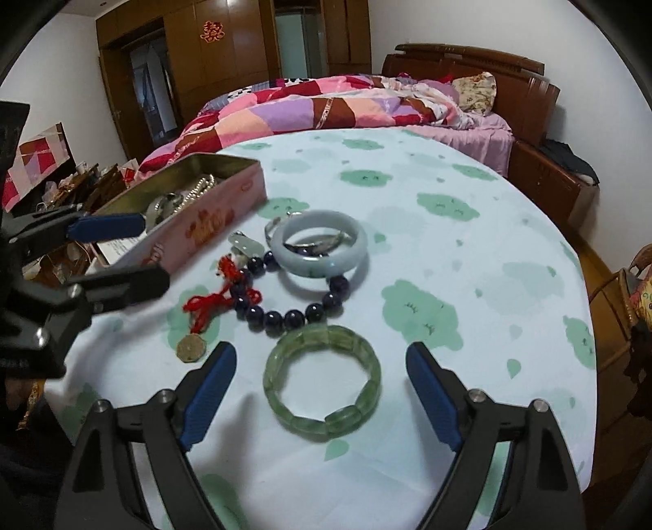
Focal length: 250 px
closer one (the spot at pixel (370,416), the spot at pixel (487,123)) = The spot at pixel (370,416).
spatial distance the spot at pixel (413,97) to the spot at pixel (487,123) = 19.4 inches.
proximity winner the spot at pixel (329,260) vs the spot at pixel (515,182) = The spot at pixel (329,260).
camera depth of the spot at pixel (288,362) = 5.7 inches.
